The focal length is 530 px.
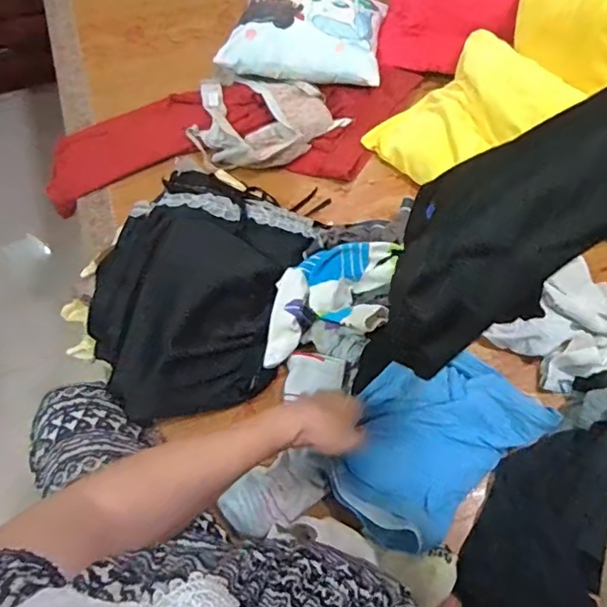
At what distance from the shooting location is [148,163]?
933 mm

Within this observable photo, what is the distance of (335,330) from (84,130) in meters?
0.597

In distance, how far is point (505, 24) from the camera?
37.87 inches

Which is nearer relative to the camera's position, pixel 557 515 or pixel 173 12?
pixel 557 515

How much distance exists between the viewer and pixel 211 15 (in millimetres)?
1193

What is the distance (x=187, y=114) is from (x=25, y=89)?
0.950 m

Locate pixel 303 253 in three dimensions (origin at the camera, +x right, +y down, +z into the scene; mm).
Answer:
(0, -76, 797)

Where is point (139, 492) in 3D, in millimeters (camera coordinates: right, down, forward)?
(-130, 150, 439)

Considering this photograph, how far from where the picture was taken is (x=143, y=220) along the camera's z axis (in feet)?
2.640

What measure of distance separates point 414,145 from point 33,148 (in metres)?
1.236

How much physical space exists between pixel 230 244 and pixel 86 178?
13.06 inches

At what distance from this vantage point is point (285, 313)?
2.440 ft

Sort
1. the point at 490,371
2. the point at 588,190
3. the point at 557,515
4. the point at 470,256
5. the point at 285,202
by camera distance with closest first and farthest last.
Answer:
1. the point at 588,190
2. the point at 470,256
3. the point at 557,515
4. the point at 490,371
5. the point at 285,202

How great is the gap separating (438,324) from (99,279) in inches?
20.26

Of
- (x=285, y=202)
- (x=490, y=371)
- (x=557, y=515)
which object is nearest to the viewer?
(x=557, y=515)

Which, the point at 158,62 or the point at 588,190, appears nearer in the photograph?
the point at 588,190

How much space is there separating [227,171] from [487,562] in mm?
707

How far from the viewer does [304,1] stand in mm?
982

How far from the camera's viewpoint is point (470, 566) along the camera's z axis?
65.7cm

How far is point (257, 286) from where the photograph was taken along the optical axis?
76.0 centimetres

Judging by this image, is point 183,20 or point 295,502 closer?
point 295,502

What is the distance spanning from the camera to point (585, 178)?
0.306m

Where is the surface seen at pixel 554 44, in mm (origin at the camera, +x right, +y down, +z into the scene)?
(389, -403, 796)
